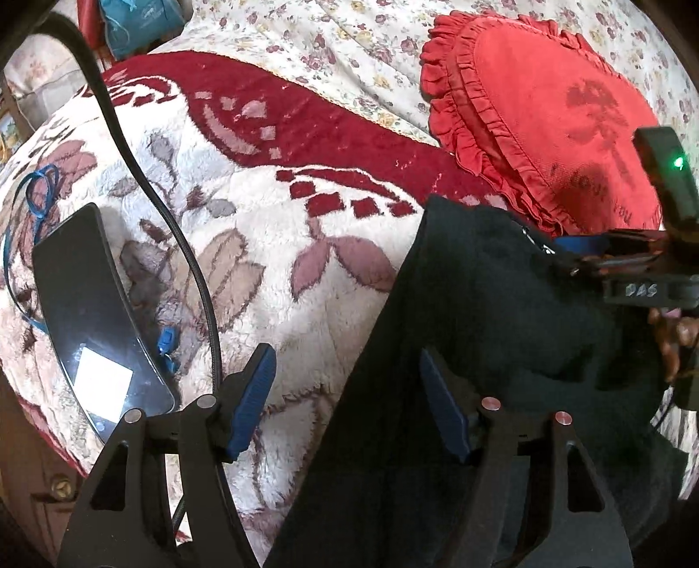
* **point (153, 364) depth estimate:** 5.1 inches
* **depth of point (520, 244):** 6.1 inches
* **depth at point (354, 68):** 11.0 inches
* **point (193, 226) z-depth:** 7.6 inches
